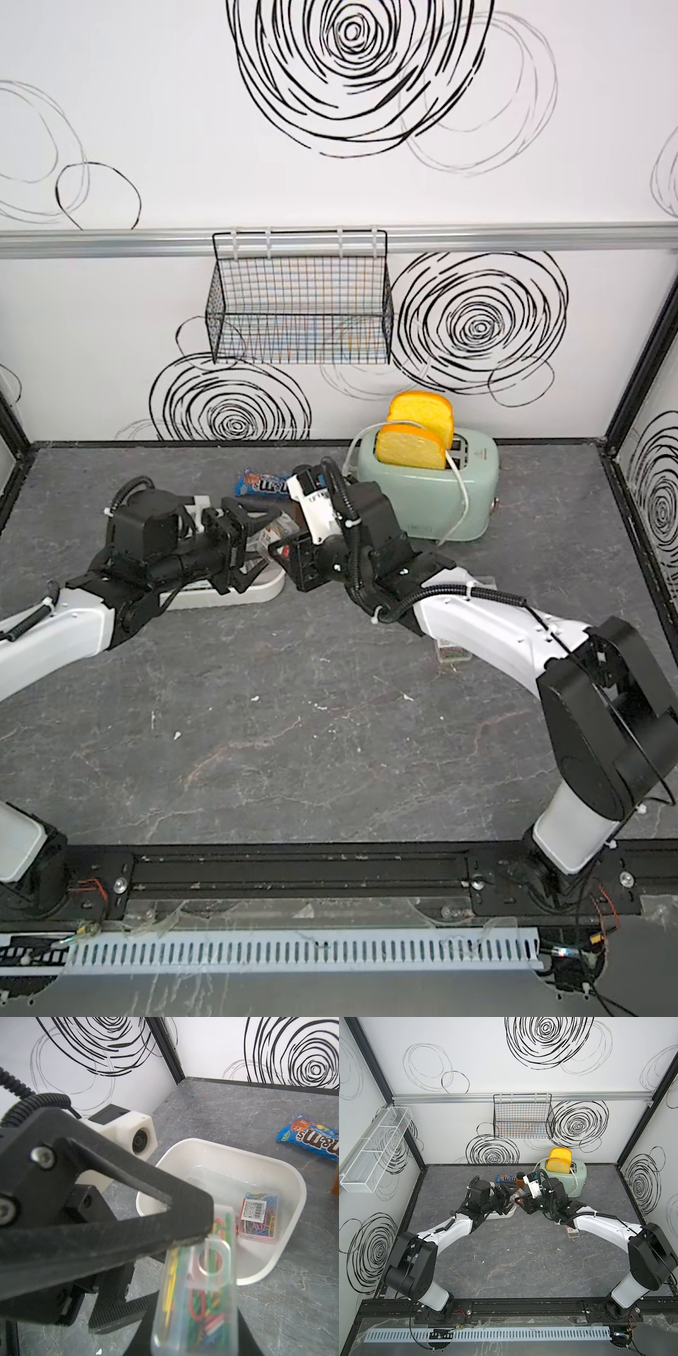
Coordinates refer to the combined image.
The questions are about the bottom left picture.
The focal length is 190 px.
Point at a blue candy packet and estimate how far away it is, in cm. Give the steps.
Pixel: (313, 1140)
Opposite edges: (308, 1150), (317, 1124)
Span in the image = sqrt((317 - 308)^2 + (1150 - 1124)^2) = 28 px
True span ≈ 4.5 cm
Depth = focal length * true span / span in the image = 190 * 4.5 / 28 = 30.5 cm
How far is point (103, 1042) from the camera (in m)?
0.514
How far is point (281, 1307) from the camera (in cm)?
22.8
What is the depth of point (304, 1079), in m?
0.415
